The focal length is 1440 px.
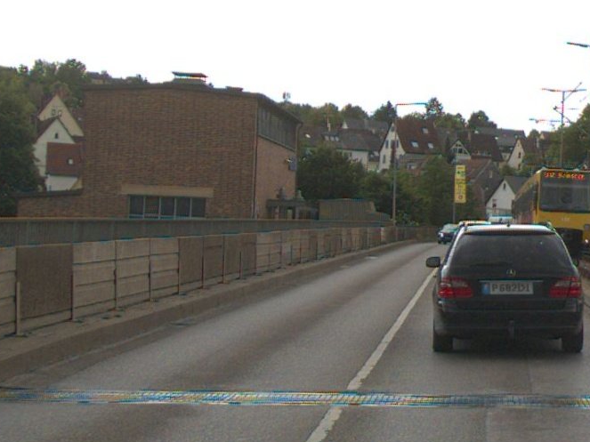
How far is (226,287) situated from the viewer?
26.7 m

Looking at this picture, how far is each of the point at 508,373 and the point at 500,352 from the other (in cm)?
234

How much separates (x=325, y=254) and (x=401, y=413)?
36496 mm

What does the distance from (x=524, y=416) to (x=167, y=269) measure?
42.2 feet

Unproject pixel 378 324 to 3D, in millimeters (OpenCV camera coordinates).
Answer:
(1210, 1441, 21067)

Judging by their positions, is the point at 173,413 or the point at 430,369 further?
the point at 430,369

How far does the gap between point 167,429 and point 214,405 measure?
4.14ft

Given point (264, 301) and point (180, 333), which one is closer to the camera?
point (180, 333)

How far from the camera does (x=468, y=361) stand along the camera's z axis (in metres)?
15.6

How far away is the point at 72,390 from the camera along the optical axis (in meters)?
12.9

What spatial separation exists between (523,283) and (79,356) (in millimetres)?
4790

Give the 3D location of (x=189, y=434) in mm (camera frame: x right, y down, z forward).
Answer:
(-717, 1407, 10183)

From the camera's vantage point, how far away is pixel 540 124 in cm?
6610

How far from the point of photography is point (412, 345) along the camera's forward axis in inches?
681

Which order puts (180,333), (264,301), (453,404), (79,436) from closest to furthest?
(79,436) → (453,404) → (180,333) → (264,301)

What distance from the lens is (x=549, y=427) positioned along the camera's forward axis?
1038 centimetres

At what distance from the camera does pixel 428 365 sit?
14866mm

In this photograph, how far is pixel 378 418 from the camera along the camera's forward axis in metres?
10.8

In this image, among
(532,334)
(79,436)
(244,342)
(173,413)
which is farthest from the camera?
(244,342)

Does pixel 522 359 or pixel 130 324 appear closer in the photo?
pixel 522 359

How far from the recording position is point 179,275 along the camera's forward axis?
24.1 metres

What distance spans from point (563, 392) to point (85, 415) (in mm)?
4223

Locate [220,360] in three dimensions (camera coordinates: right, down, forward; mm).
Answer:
(-767, 1403, 15495)
